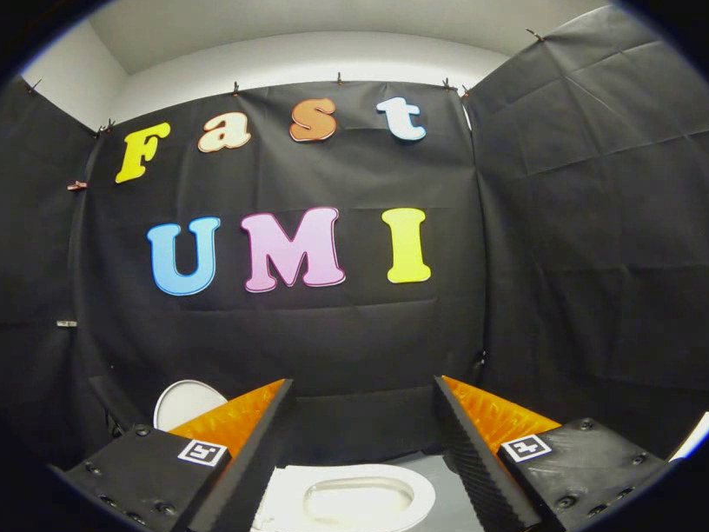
Looking at this photo, what's the depth of the point at column 480, row 320?
a: 4487 mm
b: 9343 mm
c: 2155 mm
d: 1035 mm

d: 1035 mm

What distance is the point at column 211, row 255 from the camera at?
a: 954 mm
b: 1556 mm
c: 2537 mm
d: 585 mm

a: 954 mm

What is the direct line distance between the point at column 480, row 320 and the point at column 391, row 349?
a: 382 mm
b: 269 mm

a: 382 mm

